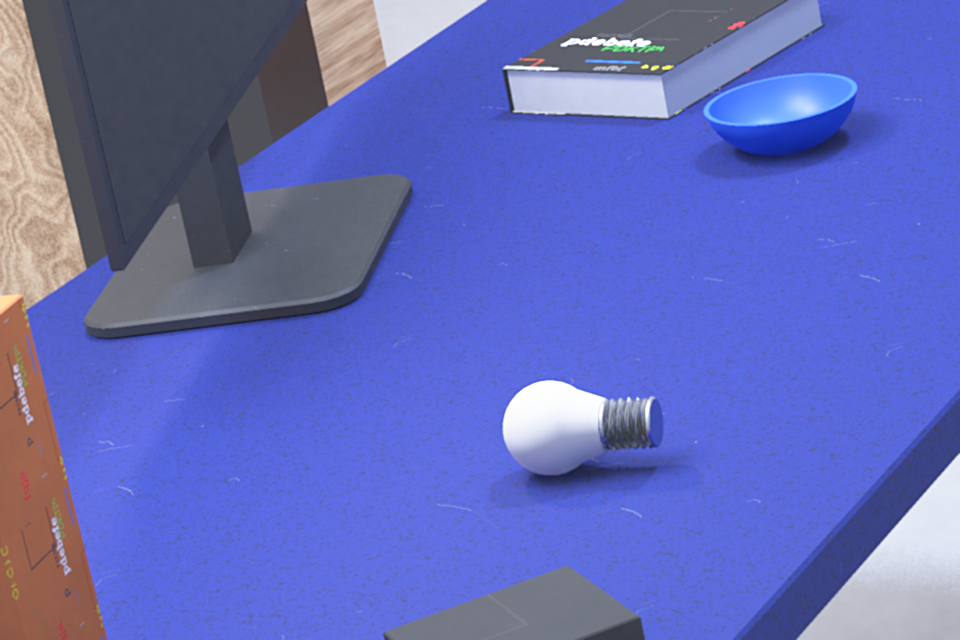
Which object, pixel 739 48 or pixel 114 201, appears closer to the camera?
pixel 114 201

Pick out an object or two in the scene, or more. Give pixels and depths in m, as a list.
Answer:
- monitor (177,132): 2.040 m
- bulb (576,426): 1.757 m

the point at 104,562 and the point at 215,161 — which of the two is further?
the point at 215,161

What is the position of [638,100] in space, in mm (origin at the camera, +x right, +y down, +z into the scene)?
(102, -141, 2306)

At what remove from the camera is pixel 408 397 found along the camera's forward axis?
6.302ft

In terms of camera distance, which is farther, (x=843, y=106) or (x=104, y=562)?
(x=843, y=106)

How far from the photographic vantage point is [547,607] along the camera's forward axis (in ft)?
5.15

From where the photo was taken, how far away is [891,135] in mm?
2182

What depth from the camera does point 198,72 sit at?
2.10 m

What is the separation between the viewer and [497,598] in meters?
1.59

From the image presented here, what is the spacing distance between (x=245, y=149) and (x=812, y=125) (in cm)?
202.1

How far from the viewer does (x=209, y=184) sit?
7.026ft

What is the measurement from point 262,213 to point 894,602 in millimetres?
1130

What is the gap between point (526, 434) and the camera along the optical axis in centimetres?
175.9

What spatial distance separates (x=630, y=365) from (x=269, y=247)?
0.35 meters

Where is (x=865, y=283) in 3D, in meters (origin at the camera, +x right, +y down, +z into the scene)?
(0.210, -0.020, 1.952)

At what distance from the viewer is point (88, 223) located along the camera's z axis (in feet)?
14.03

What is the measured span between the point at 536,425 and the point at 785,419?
0.428 ft
